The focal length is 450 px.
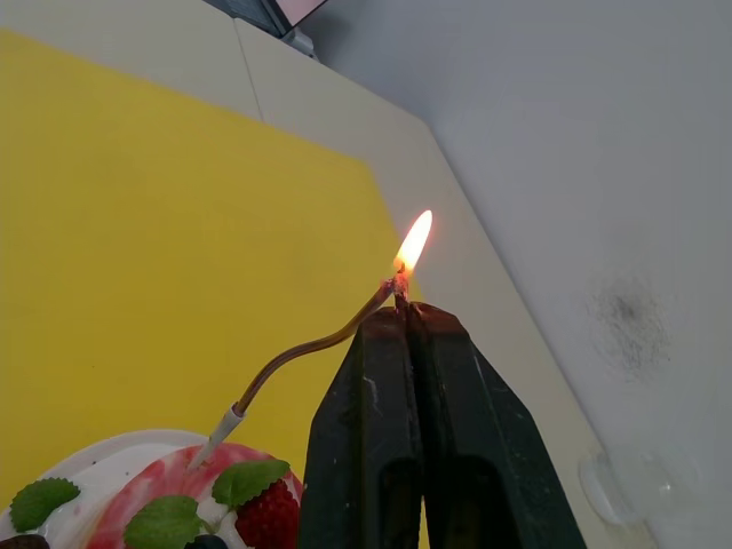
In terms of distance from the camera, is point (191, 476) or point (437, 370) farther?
point (191, 476)

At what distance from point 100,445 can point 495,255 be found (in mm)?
580

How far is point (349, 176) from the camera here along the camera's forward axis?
473 millimetres

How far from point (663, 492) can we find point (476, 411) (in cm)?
48.7

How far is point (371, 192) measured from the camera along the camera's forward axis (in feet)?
1.585

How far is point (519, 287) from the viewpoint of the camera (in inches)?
25.53

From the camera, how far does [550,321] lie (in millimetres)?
611

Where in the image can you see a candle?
(310, 349)

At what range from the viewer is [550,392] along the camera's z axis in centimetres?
53.0

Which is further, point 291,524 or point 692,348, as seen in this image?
point 692,348

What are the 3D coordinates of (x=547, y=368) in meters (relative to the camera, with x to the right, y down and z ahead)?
(0.227, 0.123, 0.559)

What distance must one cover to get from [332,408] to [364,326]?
1.7cm

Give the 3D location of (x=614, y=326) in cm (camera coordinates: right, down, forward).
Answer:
(31.1, 6.9, 55.4)

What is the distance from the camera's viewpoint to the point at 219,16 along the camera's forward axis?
52.1 centimetres

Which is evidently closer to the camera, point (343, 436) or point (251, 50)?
point (343, 436)

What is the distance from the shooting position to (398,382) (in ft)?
0.223

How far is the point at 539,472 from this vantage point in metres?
0.060

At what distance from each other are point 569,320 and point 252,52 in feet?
1.730
